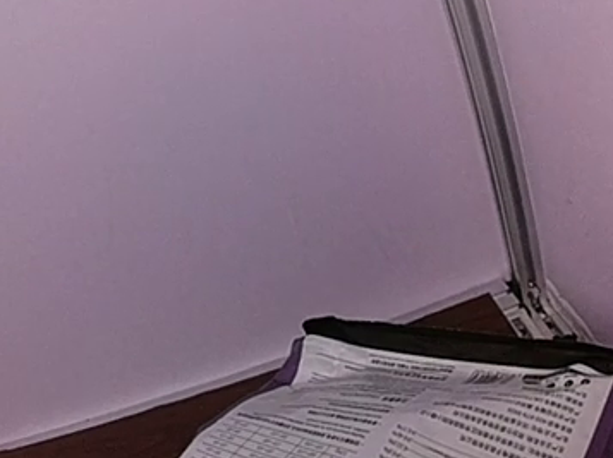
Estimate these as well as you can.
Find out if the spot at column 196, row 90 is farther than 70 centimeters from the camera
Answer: nope
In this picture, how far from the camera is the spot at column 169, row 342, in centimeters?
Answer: about 59.5 centimeters
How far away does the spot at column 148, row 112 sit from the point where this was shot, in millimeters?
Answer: about 507 millimeters
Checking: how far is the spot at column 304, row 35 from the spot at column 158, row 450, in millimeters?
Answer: about 412 millimeters
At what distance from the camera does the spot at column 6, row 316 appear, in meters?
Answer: about 0.574 meters
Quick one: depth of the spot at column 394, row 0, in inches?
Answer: about 19.1 inches
